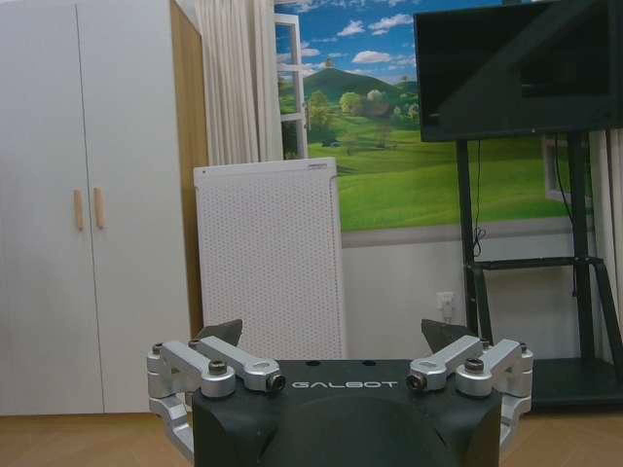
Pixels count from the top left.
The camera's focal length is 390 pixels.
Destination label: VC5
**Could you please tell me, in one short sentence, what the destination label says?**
The destination label is VC5.

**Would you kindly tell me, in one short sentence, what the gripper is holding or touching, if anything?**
The gripper isn't holding anything.

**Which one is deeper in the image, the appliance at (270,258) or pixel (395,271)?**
pixel (395,271)

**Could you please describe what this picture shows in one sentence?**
A robot gripper is in the foreground of a room with a white cabinet, a white perforated panel-like unit, a dark screen on a black stand, and a scenic picture of green hills on the wall.

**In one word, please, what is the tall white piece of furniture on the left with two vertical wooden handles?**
Wardrobe

